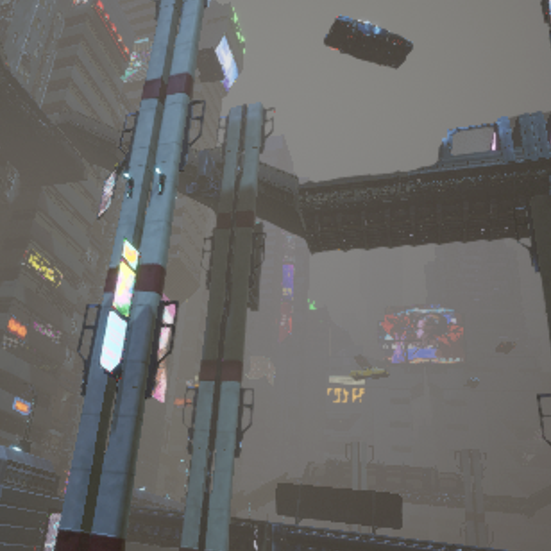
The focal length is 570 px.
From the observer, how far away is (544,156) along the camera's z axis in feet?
104

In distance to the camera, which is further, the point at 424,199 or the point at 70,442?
the point at 70,442

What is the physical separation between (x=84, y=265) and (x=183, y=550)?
37.8 m

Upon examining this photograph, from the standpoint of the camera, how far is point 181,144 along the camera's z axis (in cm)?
2257

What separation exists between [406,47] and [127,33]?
46.4 metres

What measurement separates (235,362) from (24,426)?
26012 mm

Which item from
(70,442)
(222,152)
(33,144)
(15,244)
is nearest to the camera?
(222,152)

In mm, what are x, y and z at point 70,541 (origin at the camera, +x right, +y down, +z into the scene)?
(-6144, 7965, 16057)

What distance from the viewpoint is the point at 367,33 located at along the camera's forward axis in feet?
104

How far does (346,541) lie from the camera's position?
3118 cm

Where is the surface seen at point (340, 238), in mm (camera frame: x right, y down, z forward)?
(3464, -2101, 35076)

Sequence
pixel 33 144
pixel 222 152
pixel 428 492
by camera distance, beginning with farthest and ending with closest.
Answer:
pixel 428 492, pixel 33 144, pixel 222 152

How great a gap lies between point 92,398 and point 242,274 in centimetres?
1457

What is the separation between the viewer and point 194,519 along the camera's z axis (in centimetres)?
2614

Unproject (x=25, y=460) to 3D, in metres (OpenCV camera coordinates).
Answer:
(-14.83, 11.03, 31.50)

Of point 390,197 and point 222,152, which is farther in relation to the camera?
point 222,152

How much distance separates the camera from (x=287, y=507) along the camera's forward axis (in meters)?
38.0

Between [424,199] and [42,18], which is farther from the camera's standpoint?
[42,18]

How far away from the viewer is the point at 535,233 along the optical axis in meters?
29.1

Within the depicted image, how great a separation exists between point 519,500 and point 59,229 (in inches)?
2631

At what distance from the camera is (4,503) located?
94.5ft

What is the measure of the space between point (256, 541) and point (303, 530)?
376cm

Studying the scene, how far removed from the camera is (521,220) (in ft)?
108
